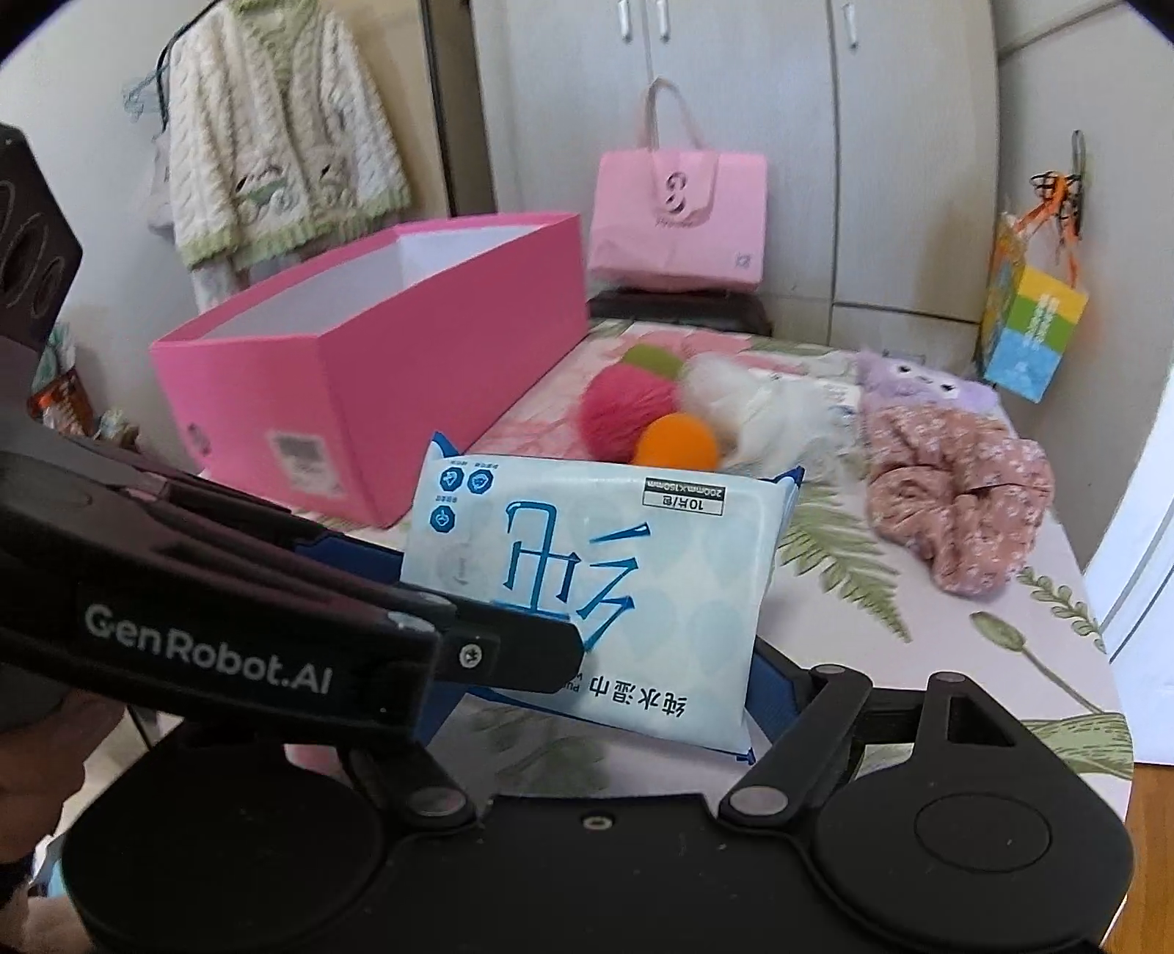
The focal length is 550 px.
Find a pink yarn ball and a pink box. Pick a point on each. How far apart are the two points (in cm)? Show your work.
Pink yarn ball: at (625, 398), depth ≈ 28.5 cm
Pink box: at (312, 392), depth ≈ 21.5 cm
Difference across the image ≈ 14.2 cm
Depth difference = 28.5 - 21.5 = 7.0 cm
Distance = sqrt(difference across the image^2 + depth difference^2) = sqrt(14.2^2 + 7.0^2) = 15.8 cm
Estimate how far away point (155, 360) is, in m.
0.26
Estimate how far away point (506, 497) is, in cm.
14.6
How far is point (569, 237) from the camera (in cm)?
38.7
